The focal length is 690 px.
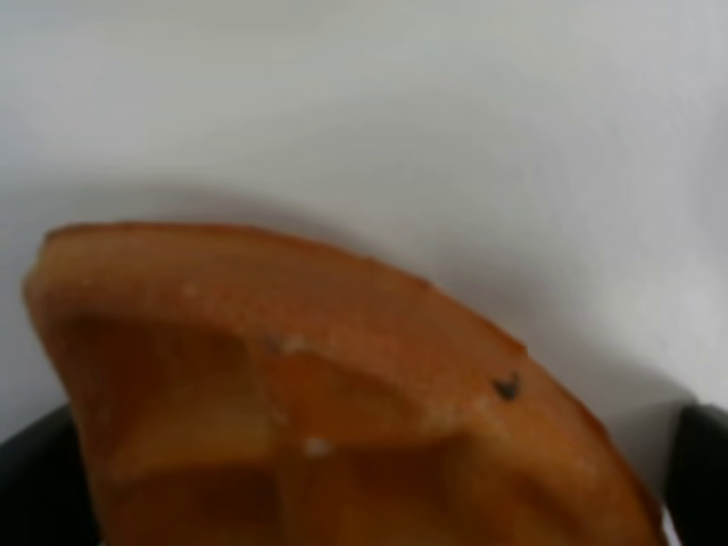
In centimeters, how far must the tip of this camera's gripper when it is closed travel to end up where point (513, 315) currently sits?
3.6

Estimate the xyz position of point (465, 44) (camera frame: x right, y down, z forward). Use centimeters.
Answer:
(1.3, -3.0, 9.1)

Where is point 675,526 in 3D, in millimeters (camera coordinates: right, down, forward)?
(54, 44, 123)

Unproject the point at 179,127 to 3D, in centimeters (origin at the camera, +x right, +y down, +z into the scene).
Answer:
(-2.7, -2.1, 9.8)

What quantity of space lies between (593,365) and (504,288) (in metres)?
0.019

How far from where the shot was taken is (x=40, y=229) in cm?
10.3

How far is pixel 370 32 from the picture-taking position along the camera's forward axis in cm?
9.2

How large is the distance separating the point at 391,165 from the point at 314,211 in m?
0.014

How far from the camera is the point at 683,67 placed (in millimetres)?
92

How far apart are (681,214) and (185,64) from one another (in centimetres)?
7.1

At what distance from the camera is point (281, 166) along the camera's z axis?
0.100 meters

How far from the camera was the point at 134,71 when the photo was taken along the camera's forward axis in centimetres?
9.4

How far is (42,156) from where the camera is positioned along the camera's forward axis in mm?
98

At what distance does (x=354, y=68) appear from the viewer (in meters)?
0.093

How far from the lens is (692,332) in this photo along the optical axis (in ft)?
0.337

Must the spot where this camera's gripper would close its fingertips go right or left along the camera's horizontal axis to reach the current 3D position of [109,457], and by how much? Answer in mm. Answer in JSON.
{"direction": "left", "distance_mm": 38}

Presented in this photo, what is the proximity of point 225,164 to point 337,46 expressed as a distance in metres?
0.023

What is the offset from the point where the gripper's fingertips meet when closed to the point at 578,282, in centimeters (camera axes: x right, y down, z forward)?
(2.7, -2.9, -2.3)

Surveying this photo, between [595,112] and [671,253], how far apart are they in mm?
23

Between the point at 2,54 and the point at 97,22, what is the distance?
0.043 ft

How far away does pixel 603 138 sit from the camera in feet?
0.310
